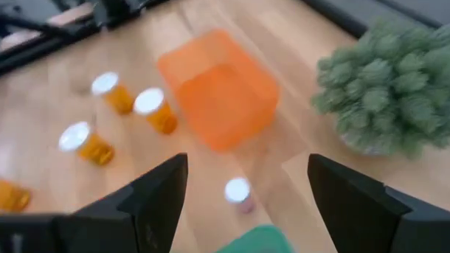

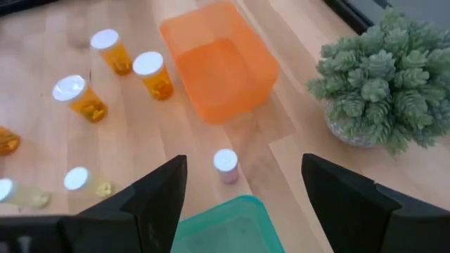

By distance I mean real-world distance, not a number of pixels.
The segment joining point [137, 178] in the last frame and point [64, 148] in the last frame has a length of 13.6 cm.
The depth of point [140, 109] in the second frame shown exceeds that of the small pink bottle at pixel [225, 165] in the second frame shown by 12.5 cm.
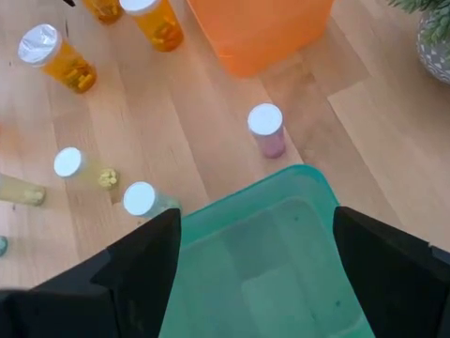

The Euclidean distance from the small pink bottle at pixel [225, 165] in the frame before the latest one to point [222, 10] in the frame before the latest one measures 27.7 cm.
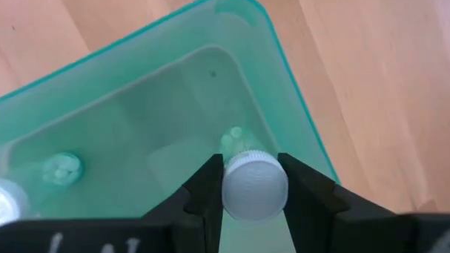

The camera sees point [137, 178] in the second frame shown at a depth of 31.4 cm.
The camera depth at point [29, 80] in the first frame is 56.7 cm.
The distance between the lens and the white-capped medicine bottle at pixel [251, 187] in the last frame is 8.5 cm.
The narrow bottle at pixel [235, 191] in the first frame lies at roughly 25.6 cm from the camera.
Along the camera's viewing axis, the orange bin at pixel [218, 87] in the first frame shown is 42.6 cm out.
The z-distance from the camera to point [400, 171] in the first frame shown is 29.2 cm.
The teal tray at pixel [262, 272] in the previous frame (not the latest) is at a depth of 25.7 cm.
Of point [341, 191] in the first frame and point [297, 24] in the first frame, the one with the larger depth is point [297, 24] in the first frame.
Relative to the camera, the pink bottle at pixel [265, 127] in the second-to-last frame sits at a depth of 22.8 cm.
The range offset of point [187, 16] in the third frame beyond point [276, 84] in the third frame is 5.7 cm.
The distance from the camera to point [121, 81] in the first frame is 49.2 cm.
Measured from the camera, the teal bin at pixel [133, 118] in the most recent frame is 16.4 cm away.
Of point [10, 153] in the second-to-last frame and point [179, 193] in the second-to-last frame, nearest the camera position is point [179, 193] in the second-to-last frame.
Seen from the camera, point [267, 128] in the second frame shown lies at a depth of 33.6 cm.
